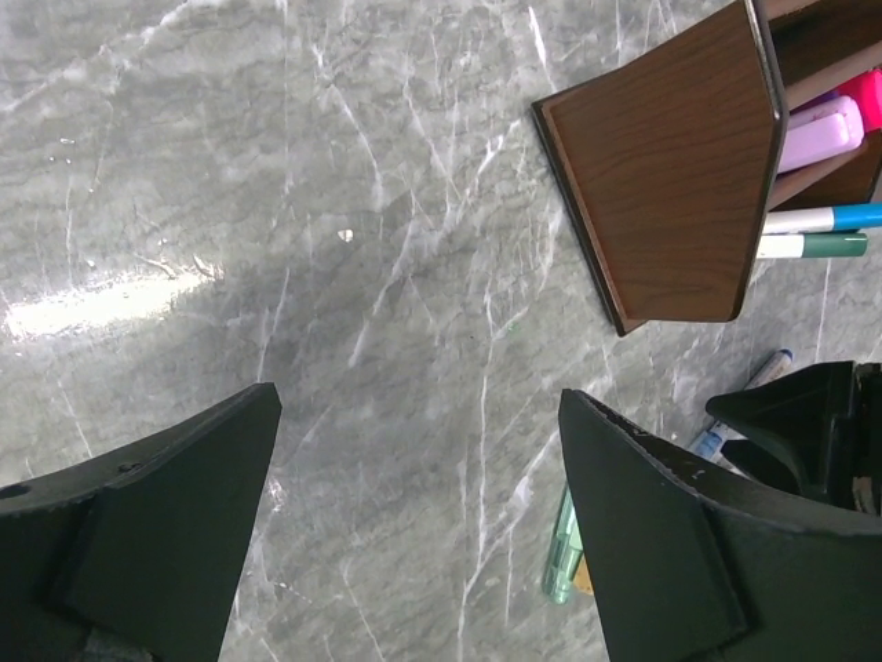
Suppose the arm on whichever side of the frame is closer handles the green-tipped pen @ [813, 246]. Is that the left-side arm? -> No.
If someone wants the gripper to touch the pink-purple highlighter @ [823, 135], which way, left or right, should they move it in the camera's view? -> Right.
